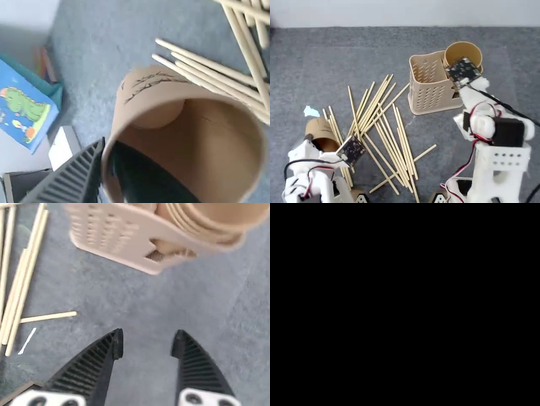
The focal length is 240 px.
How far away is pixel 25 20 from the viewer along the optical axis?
1.687 ft

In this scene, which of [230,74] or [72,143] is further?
[72,143]

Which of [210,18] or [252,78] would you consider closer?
[252,78]

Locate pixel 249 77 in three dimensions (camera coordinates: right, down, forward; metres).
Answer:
(0.094, -0.019, 0.201)

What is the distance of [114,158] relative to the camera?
11.9 cm

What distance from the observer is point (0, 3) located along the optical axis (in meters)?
0.464

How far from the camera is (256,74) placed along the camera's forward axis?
0.627 ft

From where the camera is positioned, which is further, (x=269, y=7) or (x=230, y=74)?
(x=230, y=74)

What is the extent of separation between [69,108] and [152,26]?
26.9cm

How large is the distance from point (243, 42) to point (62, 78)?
40.4 centimetres

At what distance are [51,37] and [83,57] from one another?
18.0 centimetres

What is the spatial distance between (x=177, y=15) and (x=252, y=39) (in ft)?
0.302

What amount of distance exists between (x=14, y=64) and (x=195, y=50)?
370mm

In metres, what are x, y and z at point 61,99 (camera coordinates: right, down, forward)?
(-0.149, -0.005, 0.474)

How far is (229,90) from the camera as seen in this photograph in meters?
0.211

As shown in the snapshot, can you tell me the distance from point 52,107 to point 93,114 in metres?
0.104

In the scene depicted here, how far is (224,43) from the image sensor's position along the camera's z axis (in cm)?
22.2

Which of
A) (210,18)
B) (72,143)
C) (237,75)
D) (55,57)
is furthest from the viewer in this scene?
(55,57)

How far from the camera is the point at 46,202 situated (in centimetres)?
8.3

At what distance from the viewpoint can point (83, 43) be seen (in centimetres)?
43.6

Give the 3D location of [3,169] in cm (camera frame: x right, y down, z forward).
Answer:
(-47.6, 24.6, 84.4)

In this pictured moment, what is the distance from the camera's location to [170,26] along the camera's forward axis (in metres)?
0.271

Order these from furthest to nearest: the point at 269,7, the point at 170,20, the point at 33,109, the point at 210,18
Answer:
the point at 33,109 → the point at 170,20 → the point at 210,18 → the point at 269,7
